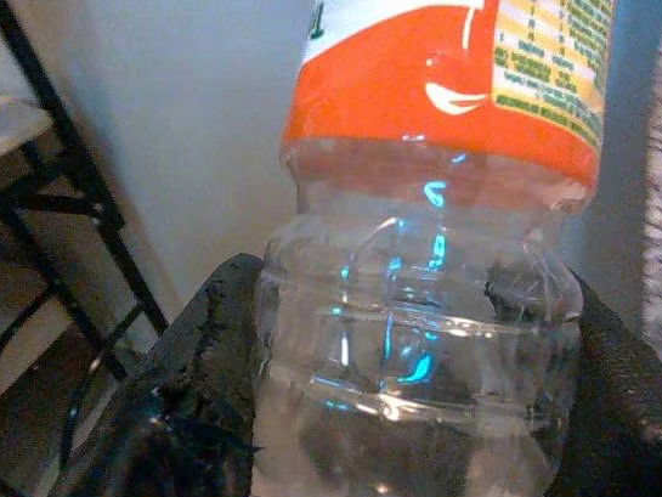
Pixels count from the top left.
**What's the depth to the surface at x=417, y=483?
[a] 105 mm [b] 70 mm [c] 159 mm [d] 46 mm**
[b] 70 mm

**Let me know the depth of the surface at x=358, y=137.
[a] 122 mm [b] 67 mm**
[b] 67 mm

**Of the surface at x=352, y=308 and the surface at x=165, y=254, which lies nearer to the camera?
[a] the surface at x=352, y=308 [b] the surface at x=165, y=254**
[a] the surface at x=352, y=308

